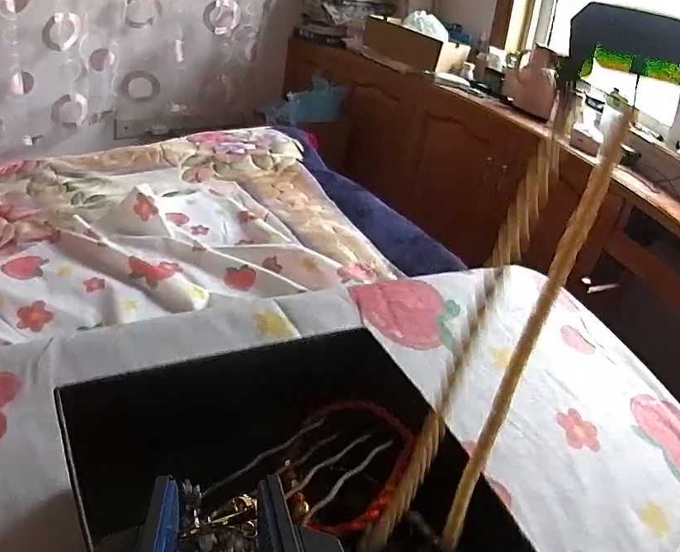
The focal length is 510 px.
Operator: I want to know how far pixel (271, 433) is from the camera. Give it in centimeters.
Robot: Roughly 19.8 cm.
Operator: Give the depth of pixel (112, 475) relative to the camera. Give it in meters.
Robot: It's 0.161 m away.
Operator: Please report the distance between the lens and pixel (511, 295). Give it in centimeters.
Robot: It's 39.6 cm away.
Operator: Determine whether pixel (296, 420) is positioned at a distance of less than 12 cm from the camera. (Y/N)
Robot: N
